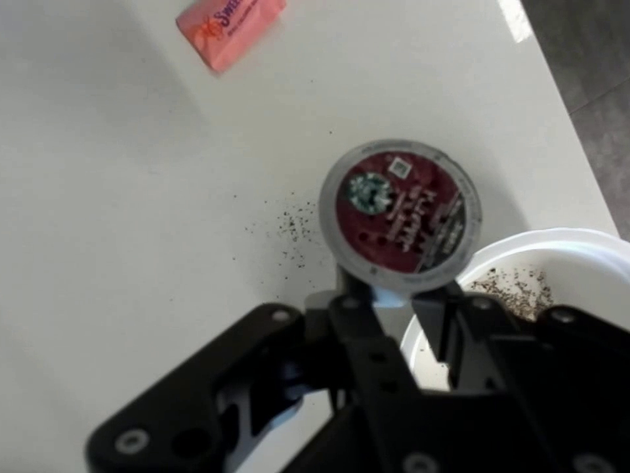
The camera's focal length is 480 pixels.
1. The small white coffee pod — how wide is it in reality? No need to be exact.
Best guess: 5 centimetres.
2. Determine whether the small white coffee pod or the pink sweetener packet is closer to the camera.
The small white coffee pod is nearer.
